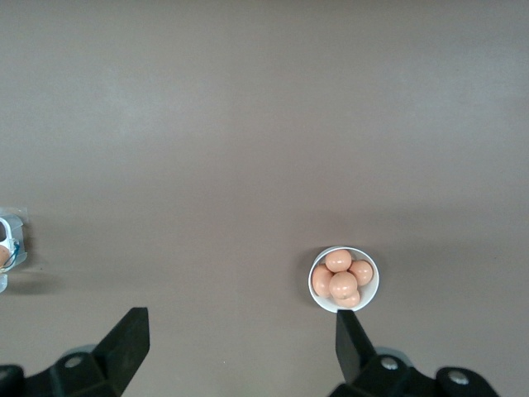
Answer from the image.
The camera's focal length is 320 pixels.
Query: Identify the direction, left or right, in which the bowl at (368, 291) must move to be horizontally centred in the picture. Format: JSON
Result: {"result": "left"}
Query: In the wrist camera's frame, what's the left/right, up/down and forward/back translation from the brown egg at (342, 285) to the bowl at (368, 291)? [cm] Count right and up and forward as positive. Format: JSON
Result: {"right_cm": 5.1, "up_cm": -1.9, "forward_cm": 3.3}
